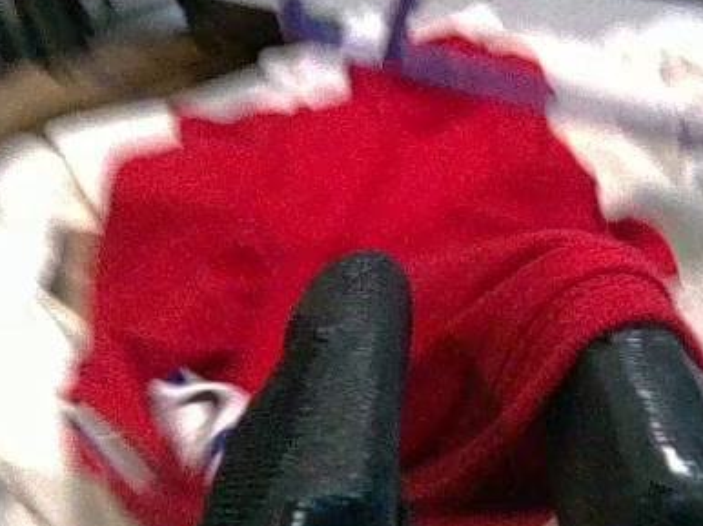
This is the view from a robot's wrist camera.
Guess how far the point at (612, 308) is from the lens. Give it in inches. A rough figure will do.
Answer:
3
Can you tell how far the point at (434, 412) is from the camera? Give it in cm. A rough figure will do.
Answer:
9
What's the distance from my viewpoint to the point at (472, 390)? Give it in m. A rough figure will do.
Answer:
0.09
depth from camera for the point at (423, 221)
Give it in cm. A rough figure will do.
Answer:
33
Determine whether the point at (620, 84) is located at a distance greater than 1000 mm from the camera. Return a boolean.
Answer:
False
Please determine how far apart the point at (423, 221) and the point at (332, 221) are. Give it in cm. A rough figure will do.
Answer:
4
